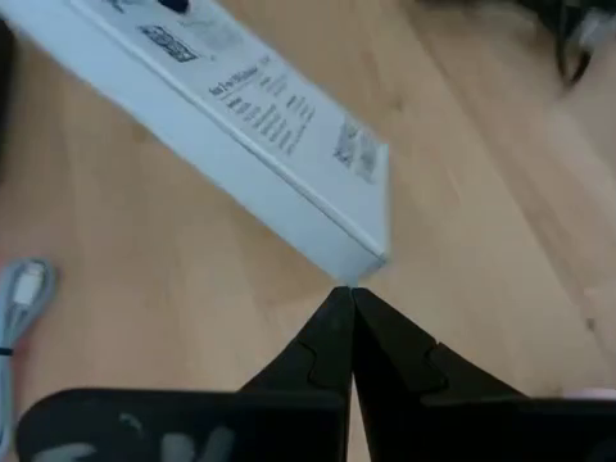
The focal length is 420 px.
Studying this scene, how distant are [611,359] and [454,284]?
2.75 inches

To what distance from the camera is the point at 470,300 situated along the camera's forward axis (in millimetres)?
196

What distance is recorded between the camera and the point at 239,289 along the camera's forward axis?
219 mm

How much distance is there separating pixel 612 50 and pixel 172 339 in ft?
0.93

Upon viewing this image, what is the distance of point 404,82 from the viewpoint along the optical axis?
0.24 meters

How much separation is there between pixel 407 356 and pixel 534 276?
0.508ft

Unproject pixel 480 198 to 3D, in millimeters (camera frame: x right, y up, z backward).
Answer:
(88, 17, -212)

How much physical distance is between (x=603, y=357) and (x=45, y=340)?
0.28 m

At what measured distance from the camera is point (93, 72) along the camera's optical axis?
9.8 cm

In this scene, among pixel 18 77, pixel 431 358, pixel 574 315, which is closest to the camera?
pixel 431 358

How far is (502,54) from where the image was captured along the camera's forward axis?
0.24m

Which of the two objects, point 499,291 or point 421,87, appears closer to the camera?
point 499,291

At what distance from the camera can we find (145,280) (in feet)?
0.76

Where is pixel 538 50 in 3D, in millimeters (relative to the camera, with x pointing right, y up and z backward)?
(130, 102, -236)

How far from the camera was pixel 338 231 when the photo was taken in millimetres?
106

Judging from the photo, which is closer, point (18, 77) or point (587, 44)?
point (587, 44)

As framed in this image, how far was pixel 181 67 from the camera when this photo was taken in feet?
0.34

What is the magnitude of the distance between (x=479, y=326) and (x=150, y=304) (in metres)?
0.17

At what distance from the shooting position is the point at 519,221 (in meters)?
0.20

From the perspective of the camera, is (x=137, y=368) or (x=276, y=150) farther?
(x=137, y=368)

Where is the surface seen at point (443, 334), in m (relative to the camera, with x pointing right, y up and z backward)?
(0.063, -0.048, -0.193)

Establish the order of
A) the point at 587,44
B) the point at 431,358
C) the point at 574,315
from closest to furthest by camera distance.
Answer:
the point at 431,358, the point at 574,315, the point at 587,44

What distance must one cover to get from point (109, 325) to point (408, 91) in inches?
8.42
